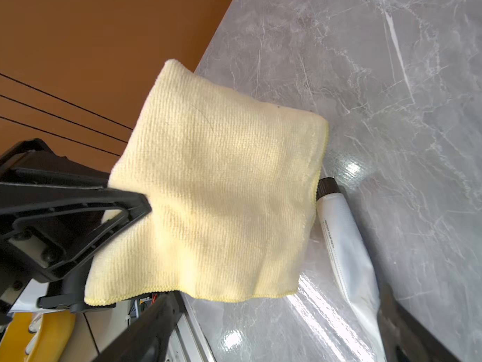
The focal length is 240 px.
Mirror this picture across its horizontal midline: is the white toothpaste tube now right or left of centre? Right
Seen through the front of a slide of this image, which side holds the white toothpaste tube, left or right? Right
